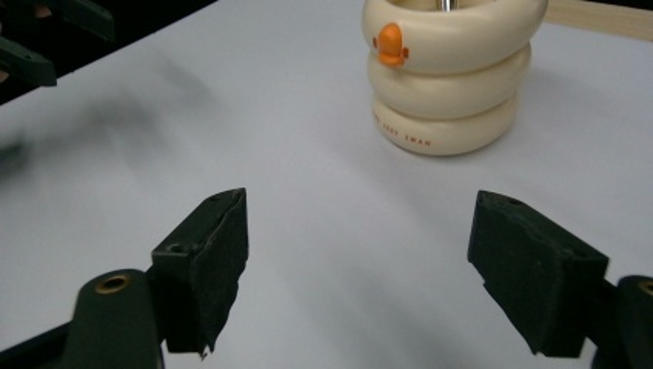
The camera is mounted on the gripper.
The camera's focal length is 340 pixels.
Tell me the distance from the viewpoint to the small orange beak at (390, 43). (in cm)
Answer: The range from the camera to the small orange beak at (390, 43) is 18.0 centimetres.
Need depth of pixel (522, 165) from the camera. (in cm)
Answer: From where the picture was taken, pixel (522, 165) is about 21.9 centimetres away.
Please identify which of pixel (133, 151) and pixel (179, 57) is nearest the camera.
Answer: Of pixel (133, 151) and pixel (179, 57), the camera is closer to pixel (133, 151).
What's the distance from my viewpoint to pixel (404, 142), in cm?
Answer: Pixel (404, 142) sits 23.3 centimetres from the camera.
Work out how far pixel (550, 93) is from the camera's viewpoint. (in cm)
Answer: The distance between the lens and pixel (550, 93) is 25.7 centimetres.
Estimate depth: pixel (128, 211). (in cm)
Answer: Relative to the camera, pixel (128, 211) sits at a depth of 27.1 centimetres.
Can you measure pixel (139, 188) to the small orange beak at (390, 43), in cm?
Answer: Straight-line distance, pixel (139, 188) to the small orange beak at (390, 43): 23.6 centimetres.
